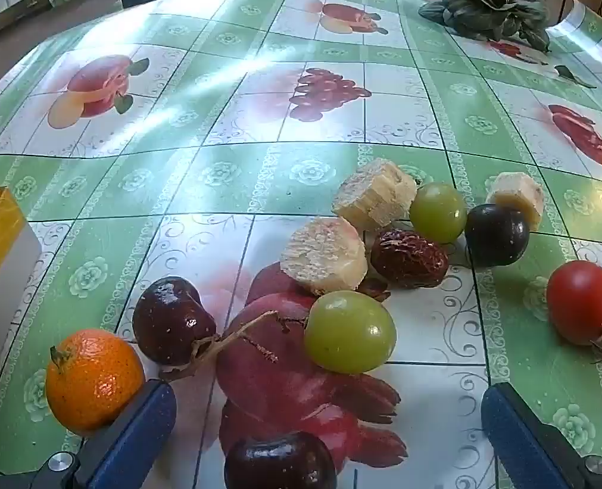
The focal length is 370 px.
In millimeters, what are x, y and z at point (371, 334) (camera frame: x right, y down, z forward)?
(21, 26, 105)

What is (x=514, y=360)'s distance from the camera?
0.371 feet

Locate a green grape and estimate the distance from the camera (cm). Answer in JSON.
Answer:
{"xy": [350, 332], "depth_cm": 10.5}

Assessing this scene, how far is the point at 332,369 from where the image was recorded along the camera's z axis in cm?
10.9

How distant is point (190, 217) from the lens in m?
0.170

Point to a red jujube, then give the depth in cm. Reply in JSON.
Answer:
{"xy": [409, 259], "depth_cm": 12.8}

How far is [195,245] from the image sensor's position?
15.8 centimetres

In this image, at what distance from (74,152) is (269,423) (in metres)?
0.231

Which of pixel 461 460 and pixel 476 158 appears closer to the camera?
pixel 461 460

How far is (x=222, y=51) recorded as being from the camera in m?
0.299

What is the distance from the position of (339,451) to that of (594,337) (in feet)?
0.329

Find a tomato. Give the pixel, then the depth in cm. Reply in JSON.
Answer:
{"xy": [585, 302], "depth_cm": 10.1}

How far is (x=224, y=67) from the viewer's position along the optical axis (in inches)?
11.28

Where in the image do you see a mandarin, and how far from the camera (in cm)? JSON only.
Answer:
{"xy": [94, 379], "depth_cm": 8.9}

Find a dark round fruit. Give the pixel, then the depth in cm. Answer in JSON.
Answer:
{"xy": [498, 233], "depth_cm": 13.2}

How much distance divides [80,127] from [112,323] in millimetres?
183

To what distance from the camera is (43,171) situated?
0.213 m

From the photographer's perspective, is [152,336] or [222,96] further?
[222,96]

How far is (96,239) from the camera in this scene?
6.59 inches

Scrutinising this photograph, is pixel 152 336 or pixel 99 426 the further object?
pixel 152 336

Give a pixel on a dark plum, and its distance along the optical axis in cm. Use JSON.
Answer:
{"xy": [280, 479], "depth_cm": 7.6}

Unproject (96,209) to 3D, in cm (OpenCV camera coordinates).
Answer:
(-11.5, -2.2, 18.3)

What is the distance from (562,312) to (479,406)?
0.048m
